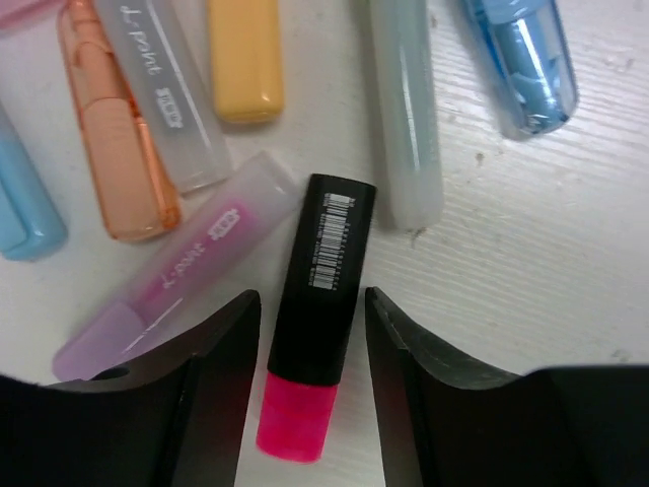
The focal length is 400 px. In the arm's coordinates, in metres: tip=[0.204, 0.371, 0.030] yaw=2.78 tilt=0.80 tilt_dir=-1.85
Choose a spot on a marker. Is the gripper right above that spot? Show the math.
Marker: pixel (326, 268)
Spot straight below the gripper: (312, 298)
Error right in the image ≈ 0.006 m
Error up in the image ≈ 0.013 m
Image right, in the arm's axes = (cos(yaw), sin(yaw)) = (cos(2.78), sin(2.78)) = (-0.935, 0.354)
Image up, in the arm's axes = (-sin(yaw), cos(yaw)) = (-0.354, -0.935)
Move = error right × image right + error up × image up = 0.006 × (-0.935, 0.354) + 0.013 × (-0.354, -0.935) = (-0.010, -0.010) m
Target = tip + move = (0.204, 0.371) + (-0.010, -0.010) = (0.194, 0.361) m
Length of the move = √((-0.010)² + (-0.010)²) = 0.014 m
Lined up (within 0.02 m)? 0.014 < 0.02, so yes
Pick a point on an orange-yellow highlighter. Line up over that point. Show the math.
Orange-yellow highlighter: pixel (244, 25)
Spot straight below the gripper: (312, 298)
Error right in the image ≈ -0.018 m
Error up in the image ≈ 0.089 m
Image right, in the arm's axes = (cos(yaw), sin(yaw)) = (cos(2.78), sin(2.78)) = (-0.935, 0.354)
Image up, in the arm's axes = (-sin(yaw), cos(yaw)) = (-0.354, -0.935)
Move = error right × image right + error up × image up = -0.018 × (-0.935, 0.354) + 0.089 × (-0.354, -0.935) = (-0.015, -0.090) m
Target = tip + move = (0.204, 0.371) + (-0.015, -0.090) = (0.189, 0.281) m
Length of the move = √((-0.015)² + (-0.090)²) = 0.091 m
Lined up before the move (within 0.02 m)? 0.091 ≥ 0.02, so no
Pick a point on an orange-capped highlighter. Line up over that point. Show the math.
Orange-capped highlighter: pixel (136, 193)
Spot straight below the gripper: (312, 298)
Error right in the image ≈ -0.059 m
Error up in the image ≈ 0.039 m
Image right, in the arm's axes = (cos(yaw), sin(yaw)) = (cos(2.78), sin(2.78)) = (-0.935, 0.354)
Image up, in the arm's axes = (-sin(yaw), cos(yaw)) = (-0.354, -0.935)
Move = error right × image right + error up × image up = -0.059 × (-0.935, 0.354) + 0.039 × (-0.354, -0.935) = (0.041, -0.057) m
Target = tip + move = (0.204, 0.371) + (0.041, -0.057) = (0.245, 0.314) m
Length of the move = √(0.041² + (-0.057)²) = 0.070 m
Lined up before the move (within 0.02 m)? 0.070 ≥ 0.02, so no
